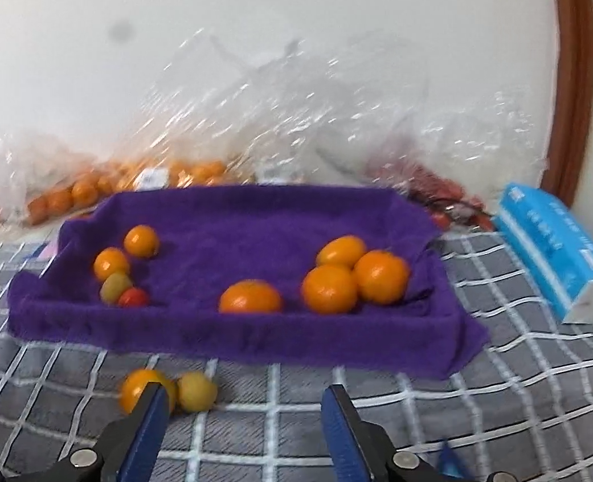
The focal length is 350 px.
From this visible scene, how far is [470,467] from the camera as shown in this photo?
154mm

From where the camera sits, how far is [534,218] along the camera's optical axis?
29.8cm

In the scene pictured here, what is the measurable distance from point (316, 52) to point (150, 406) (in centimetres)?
48.9

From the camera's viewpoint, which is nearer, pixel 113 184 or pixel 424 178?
pixel 424 178

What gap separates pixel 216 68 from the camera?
39.8cm

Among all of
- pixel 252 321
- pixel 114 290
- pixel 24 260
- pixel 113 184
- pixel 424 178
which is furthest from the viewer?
pixel 113 184

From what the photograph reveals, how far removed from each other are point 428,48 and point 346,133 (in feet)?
0.790

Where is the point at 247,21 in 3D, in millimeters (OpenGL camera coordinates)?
(-55, 315, -424)

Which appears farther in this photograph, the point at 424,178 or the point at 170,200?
the point at 424,178

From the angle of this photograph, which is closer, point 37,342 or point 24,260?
point 37,342

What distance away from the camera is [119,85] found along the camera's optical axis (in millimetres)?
454

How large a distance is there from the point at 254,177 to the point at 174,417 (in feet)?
0.963

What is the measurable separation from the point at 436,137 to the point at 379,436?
466 mm

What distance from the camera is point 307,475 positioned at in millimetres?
156

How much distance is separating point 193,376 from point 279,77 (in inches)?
15.09

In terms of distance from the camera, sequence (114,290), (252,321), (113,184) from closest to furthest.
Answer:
1. (252,321)
2. (114,290)
3. (113,184)

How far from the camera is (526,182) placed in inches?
18.18

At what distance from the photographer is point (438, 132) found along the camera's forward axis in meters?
0.463

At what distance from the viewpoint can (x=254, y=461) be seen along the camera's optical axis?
162 mm

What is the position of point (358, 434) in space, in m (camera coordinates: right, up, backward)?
(0.018, -0.049, -0.081)

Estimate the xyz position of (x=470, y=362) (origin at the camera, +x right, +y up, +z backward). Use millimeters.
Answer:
(128, -80, -221)

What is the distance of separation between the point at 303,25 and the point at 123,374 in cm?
47.5

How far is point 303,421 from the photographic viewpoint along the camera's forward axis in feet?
0.611
